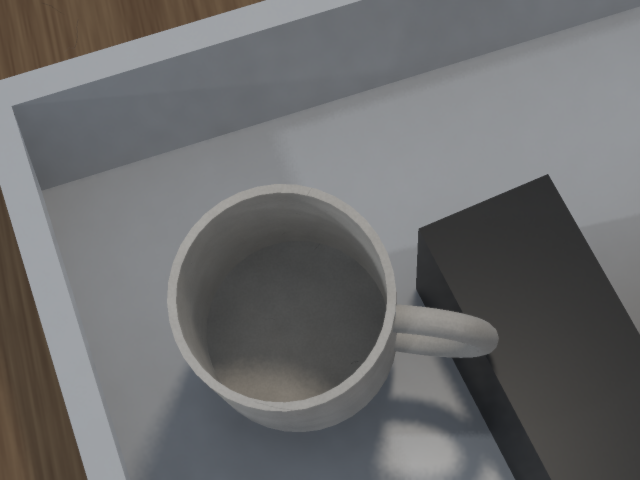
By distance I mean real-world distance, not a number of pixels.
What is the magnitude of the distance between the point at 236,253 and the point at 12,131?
0.321ft

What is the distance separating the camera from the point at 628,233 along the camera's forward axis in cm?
77.8

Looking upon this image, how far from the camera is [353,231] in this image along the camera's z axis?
0.664 metres

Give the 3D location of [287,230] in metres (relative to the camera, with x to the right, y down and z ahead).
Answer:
(-0.012, -0.004, 0.713)

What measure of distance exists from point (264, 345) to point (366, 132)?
11.9 centimetres

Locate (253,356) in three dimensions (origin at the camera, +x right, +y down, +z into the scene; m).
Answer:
(-0.026, 0.045, 0.730)

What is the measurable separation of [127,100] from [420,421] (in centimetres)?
17.2

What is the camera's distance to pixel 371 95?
80.9cm

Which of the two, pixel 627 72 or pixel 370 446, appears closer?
pixel 370 446

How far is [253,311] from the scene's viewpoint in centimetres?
73.3

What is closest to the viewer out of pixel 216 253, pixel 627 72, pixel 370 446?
pixel 216 253

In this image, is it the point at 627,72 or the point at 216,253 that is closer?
the point at 216,253

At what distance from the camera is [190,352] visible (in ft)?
2.077

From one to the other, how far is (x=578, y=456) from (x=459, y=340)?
2.70 inches

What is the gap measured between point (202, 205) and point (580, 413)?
0.193 metres

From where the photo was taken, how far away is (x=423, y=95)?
2.653ft

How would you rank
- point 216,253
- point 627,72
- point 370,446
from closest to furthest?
1. point 216,253
2. point 370,446
3. point 627,72

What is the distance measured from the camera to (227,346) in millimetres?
731

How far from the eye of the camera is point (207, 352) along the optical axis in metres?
0.726

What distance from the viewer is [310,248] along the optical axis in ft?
2.415

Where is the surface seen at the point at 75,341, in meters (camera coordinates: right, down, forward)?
(-0.088, 0.037, 0.686)

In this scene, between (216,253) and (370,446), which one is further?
(370,446)

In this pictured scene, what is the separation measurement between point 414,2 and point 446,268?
0.383 feet
